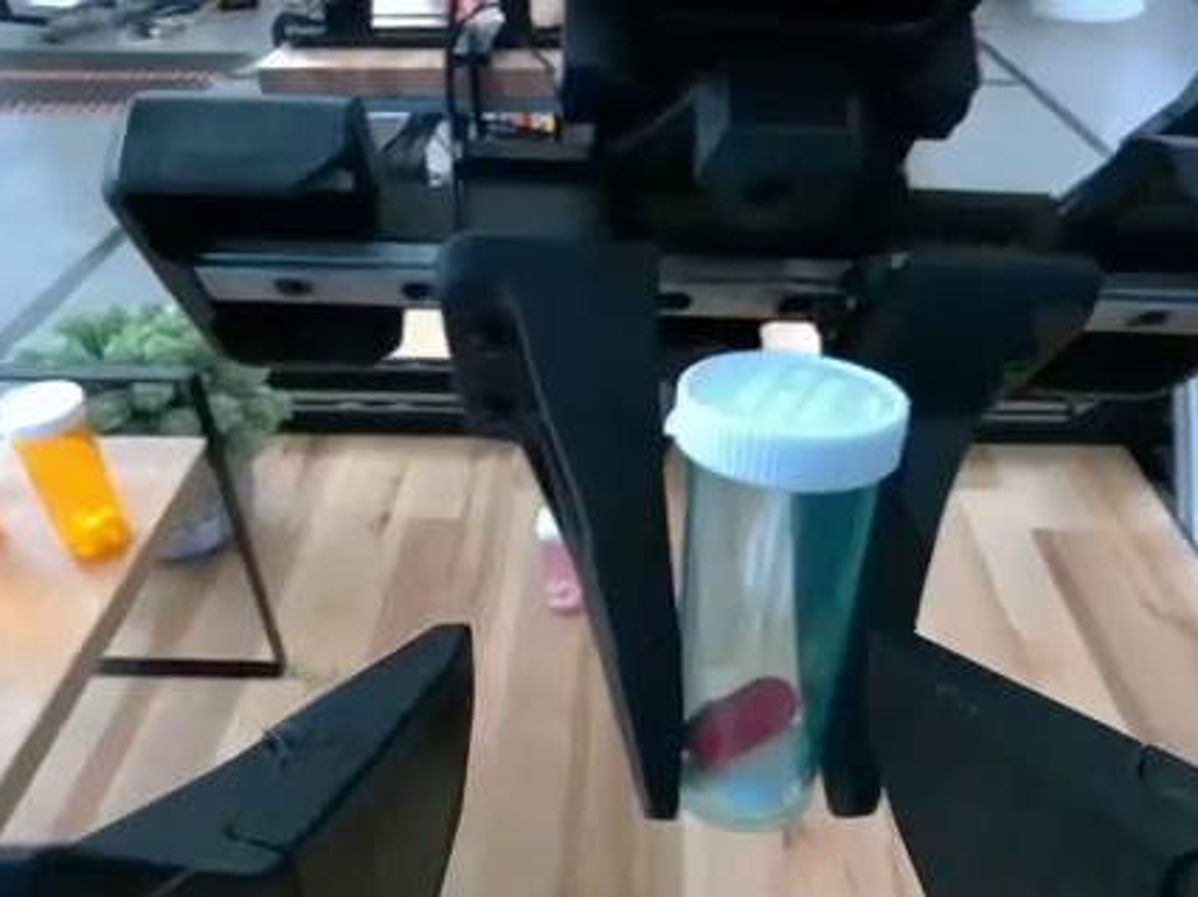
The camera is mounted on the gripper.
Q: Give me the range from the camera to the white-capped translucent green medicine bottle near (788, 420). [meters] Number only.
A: 0.099
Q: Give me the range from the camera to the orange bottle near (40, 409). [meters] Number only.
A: 0.294
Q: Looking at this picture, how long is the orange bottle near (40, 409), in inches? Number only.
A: 2.5
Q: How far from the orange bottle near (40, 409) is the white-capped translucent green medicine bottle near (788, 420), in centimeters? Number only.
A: 28.3
